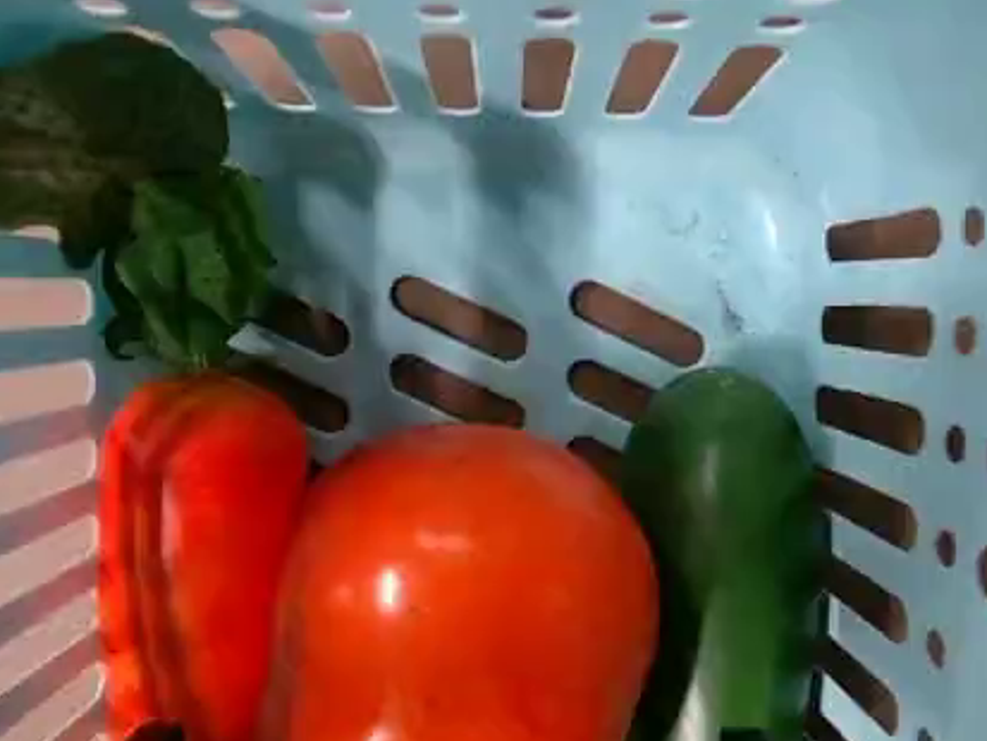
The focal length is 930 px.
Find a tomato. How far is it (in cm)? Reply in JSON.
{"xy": [467, 596], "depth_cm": 14.8}
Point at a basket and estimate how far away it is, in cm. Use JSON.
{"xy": [885, 125], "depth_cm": 16.4}
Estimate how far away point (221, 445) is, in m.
0.179
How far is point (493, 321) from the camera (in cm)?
21.4
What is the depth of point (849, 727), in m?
0.178
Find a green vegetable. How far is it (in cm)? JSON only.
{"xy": [715, 457], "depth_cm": 18.4}
